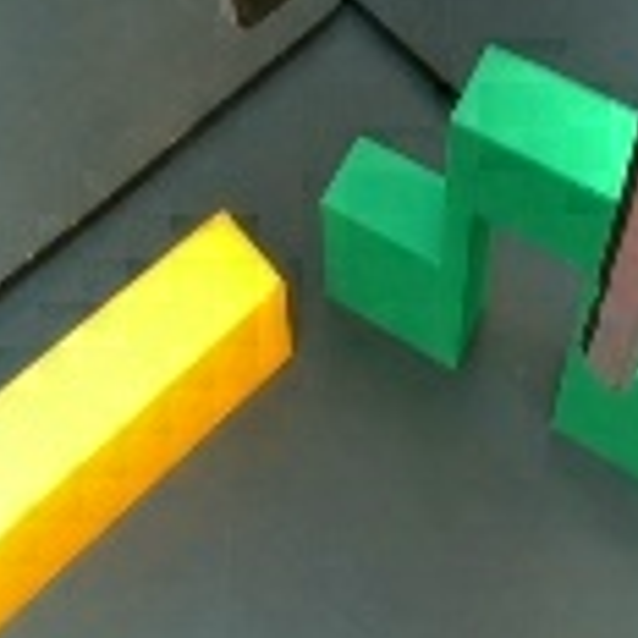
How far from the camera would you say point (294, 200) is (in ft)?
1.267

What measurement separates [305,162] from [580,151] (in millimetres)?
166

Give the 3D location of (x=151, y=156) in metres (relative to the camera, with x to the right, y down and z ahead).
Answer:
(-0.075, -0.055, 0.393)

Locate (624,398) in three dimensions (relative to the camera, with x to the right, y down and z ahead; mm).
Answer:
(107, 21, 296)

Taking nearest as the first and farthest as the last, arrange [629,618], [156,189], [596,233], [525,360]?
[596,233] → [629,618] → [525,360] → [156,189]

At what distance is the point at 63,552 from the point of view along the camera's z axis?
30.7 cm

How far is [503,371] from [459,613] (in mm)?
79

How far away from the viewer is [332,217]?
12.83 inches

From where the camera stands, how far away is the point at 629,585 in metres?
0.297

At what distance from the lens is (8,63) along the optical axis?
32.5 cm

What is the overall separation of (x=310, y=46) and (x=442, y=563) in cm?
21.6

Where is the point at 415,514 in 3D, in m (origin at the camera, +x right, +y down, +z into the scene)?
(0.036, 0.053, 0.314)

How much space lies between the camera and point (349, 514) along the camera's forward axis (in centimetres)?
31.5

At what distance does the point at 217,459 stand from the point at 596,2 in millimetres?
207

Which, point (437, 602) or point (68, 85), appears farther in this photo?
point (68, 85)

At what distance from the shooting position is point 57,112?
1.147 feet

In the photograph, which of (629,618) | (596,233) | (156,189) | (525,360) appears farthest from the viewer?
(156,189)

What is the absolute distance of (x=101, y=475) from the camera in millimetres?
301

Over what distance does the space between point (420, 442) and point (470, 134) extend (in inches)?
3.98

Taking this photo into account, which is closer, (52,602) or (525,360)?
(52,602)

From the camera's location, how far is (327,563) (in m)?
0.307

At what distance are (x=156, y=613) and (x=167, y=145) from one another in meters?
0.166

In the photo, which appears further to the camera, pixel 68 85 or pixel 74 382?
pixel 68 85
